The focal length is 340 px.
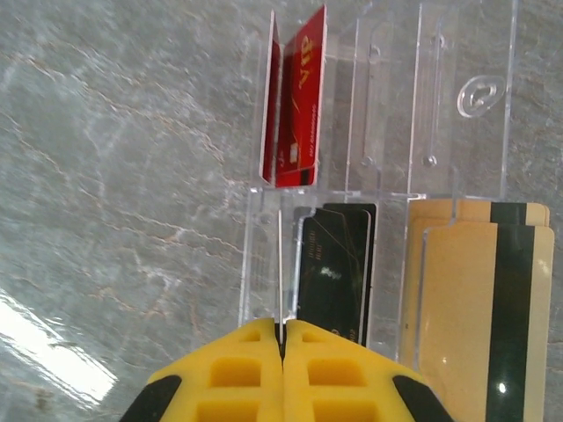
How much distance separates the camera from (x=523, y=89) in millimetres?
259

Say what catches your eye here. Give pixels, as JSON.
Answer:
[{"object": "clear tray", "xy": [457, 88]}]

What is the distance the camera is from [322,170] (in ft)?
0.765

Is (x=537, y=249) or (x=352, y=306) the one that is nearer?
(x=537, y=249)

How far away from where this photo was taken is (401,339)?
0.527 ft

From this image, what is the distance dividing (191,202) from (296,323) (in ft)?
0.495

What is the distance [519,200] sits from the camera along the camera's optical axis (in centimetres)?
25.9

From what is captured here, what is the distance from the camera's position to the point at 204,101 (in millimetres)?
221

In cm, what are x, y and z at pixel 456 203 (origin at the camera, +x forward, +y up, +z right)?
(15.3, 0.2, 7.6)

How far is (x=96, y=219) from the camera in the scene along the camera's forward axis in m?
0.211

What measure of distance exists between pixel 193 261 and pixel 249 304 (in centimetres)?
4.6

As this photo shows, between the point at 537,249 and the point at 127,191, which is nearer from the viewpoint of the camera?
the point at 537,249

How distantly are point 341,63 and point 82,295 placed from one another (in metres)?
0.225

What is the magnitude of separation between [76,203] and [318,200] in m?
0.152

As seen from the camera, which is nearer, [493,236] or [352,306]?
[493,236]

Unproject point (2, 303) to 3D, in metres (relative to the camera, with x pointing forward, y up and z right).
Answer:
(0.203, -0.057, -0.168)

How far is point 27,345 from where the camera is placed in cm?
20.5

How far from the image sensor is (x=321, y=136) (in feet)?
0.764
